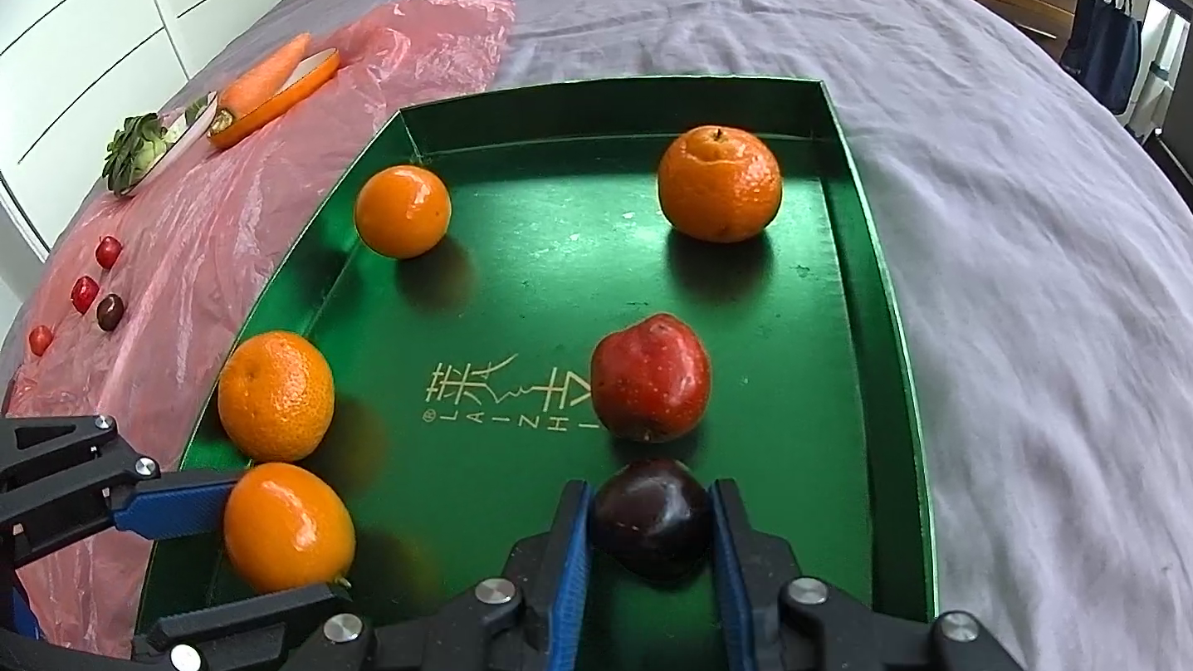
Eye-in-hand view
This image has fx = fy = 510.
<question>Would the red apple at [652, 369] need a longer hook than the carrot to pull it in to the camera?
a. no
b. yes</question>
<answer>a</answer>
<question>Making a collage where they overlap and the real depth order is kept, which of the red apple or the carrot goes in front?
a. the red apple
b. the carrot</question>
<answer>a</answer>
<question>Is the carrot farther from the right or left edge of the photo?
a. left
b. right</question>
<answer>b</answer>
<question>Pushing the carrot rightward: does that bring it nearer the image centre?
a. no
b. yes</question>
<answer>b</answer>
